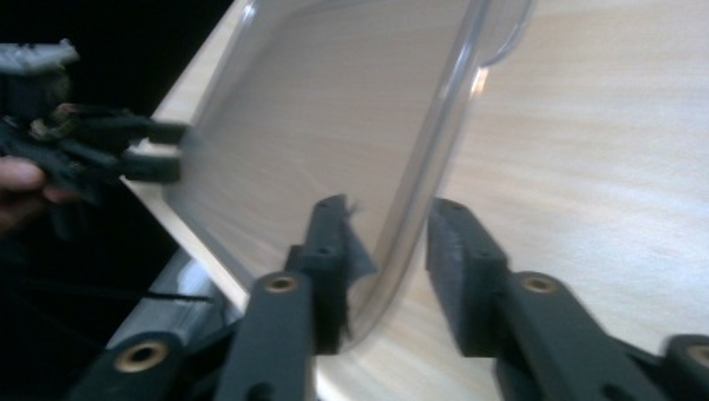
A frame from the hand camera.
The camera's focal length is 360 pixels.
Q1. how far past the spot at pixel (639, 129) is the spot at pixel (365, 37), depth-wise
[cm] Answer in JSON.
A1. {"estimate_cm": 12.1}

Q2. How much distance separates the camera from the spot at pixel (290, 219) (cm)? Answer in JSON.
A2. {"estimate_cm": 20.0}

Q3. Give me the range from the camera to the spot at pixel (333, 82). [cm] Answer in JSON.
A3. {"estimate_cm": 23.8}

